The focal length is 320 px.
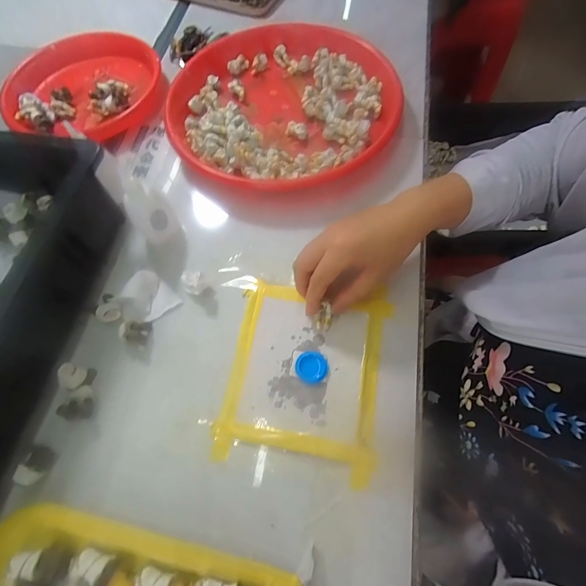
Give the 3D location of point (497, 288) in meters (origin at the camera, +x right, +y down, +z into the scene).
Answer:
(0.179, -0.004, 0.283)

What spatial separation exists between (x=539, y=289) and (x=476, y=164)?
0.473 feet

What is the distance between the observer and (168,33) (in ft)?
2.055

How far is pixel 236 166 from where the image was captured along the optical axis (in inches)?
15.53

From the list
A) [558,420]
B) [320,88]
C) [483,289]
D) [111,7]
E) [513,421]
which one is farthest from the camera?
[111,7]

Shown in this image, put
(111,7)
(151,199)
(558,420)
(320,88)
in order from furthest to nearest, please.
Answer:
(111,7) → (320,88) → (151,199) → (558,420)

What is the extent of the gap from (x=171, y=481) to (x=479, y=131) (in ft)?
2.623

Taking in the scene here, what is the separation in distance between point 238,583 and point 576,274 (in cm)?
32.0

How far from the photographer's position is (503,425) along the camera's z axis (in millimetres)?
257

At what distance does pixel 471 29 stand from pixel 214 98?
105.2 centimetres

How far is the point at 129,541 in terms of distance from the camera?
244 mm

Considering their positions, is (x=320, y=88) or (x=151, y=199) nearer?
(x=151, y=199)

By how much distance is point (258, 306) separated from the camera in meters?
0.331

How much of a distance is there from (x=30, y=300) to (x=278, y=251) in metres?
0.253

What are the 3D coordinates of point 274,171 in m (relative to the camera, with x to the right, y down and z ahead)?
(-0.021, -0.141, 0.377)

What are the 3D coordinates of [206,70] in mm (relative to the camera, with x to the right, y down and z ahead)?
(-119, -304, 444)

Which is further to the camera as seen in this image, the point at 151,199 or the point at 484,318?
the point at 151,199

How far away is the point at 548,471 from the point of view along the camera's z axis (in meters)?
0.213

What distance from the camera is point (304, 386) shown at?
29.6 cm

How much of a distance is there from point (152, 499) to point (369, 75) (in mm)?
539

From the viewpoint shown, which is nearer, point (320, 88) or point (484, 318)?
point (484, 318)

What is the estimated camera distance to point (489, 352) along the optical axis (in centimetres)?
28.7

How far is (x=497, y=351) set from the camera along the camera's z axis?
278 millimetres
